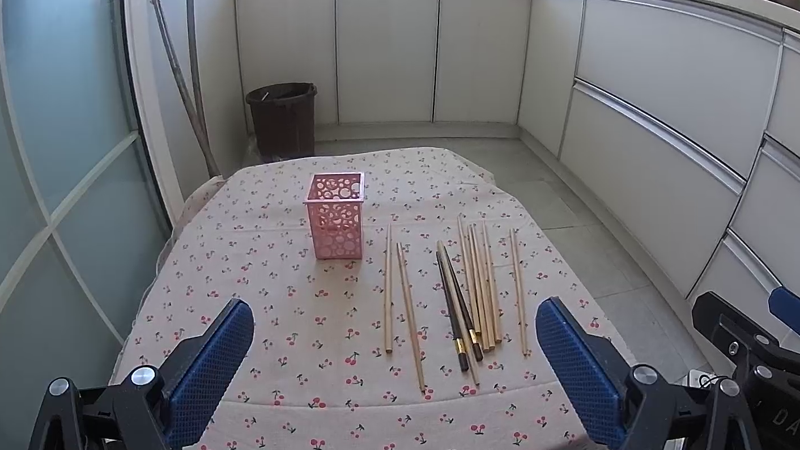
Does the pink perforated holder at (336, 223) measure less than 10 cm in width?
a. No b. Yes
b. Yes
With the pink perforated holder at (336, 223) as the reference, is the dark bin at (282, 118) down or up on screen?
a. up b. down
a. up
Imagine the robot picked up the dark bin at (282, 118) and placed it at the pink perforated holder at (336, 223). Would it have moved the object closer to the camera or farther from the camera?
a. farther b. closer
b. closer
